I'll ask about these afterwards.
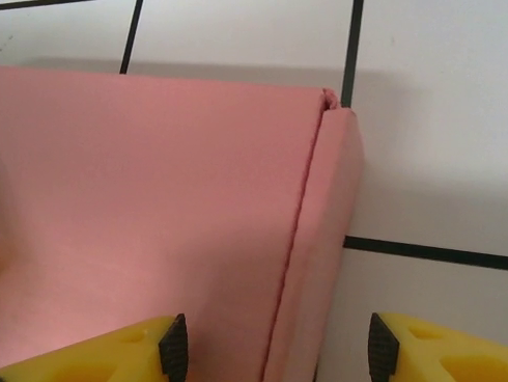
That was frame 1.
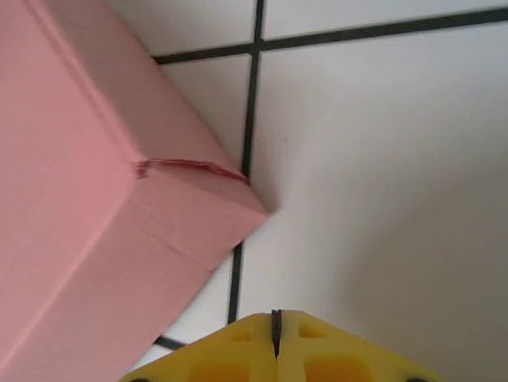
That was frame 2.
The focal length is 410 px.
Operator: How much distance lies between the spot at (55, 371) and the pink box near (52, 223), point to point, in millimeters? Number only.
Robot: 53
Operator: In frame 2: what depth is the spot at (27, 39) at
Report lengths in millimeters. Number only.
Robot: 122
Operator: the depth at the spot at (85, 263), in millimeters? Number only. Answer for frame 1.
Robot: 117
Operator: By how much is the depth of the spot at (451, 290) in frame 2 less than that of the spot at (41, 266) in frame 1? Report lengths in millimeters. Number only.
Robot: 27
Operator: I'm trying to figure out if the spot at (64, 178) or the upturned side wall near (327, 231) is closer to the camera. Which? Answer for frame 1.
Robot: upturned side wall near (327, 231)
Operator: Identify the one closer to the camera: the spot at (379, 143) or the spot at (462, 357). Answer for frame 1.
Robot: spot at (462, 357)
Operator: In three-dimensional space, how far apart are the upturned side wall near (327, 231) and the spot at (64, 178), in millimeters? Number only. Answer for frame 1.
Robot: 81
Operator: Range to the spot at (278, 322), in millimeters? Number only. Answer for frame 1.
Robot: 94
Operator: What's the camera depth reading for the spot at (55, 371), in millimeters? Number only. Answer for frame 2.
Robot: 130
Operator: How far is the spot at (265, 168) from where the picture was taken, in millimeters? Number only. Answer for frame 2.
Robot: 126
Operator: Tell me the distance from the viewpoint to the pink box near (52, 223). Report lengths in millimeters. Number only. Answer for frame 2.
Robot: 110
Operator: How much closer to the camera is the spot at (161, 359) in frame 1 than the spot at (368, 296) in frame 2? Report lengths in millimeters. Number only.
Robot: 29
